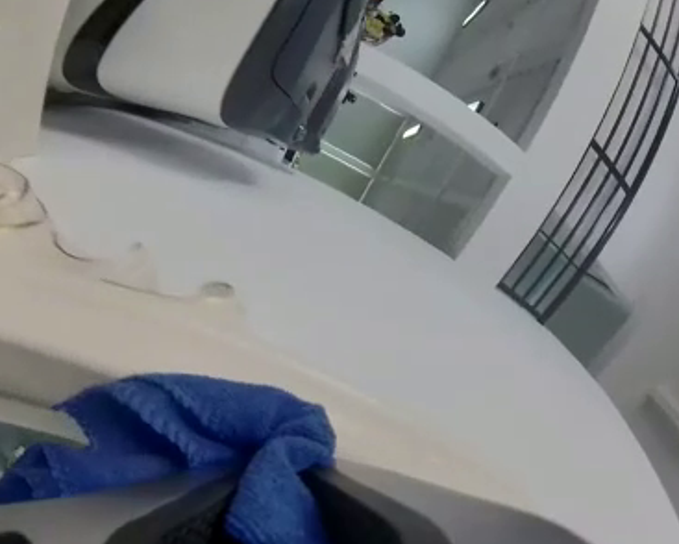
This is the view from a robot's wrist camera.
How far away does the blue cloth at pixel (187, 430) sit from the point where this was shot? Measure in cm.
Roughly 6.5 centimeters.
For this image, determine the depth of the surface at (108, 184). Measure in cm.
Roughly 19.0 centimeters.
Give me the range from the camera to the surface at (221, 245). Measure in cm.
Roughly 20.2 centimeters.
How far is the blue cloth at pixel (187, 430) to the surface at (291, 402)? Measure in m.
Roughly 0.035 meters.
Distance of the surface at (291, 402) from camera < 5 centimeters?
No.
